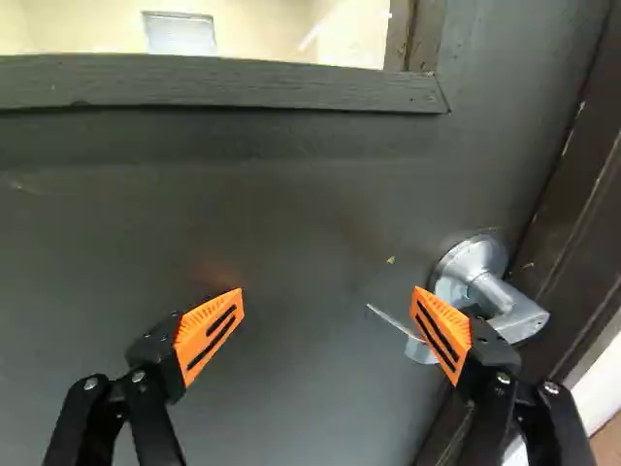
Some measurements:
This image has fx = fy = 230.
Q: Which would the camera see as farther away: the lever handle at (524, 318) or the spot at pixel (491, 304)?
[A] the spot at pixel (491, 304)
[B] the lever handle at (524, 318)
A: [A]
Q: The spot at pixel (390, 209) closer than 8 cm to the lens?
[A] Yes
[B] No
A: [B]
Q: Compare the depth of the spot at pixel (152, 147) and the spot at pixel (489, 212); which is closer to the camera?
[A] the spot at pixel (152, 147)
[B] the spot at pixel (489, 212)
A: [A]
Q: What's the length of the vector from the spot at pixel (491, 304) to the lever handle at (524, 318) in cm?
A: 2.7 cm
Q: What's the depth to the spot at pixel (394, 174)?
[A] 16.2 cm
[B] 33.0 cm
[C] 67.1 cm
A: [A]
